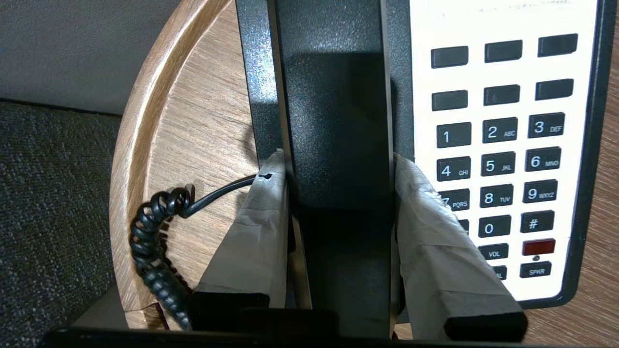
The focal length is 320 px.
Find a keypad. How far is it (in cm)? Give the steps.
Pixel: (502, 164)
Edge pixels: (481, 165), (514, 162)
Apparent size = √((514 - 481)² + (165 - 162)²) = 33 px
Real size ≈ 1.5 cm
Distance from the camera = focal length · real size / apparent size = 320 · 1.5 / 33 = 14.5 cm
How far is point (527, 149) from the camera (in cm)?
14.2
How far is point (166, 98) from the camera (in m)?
0.186
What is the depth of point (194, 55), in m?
0.184
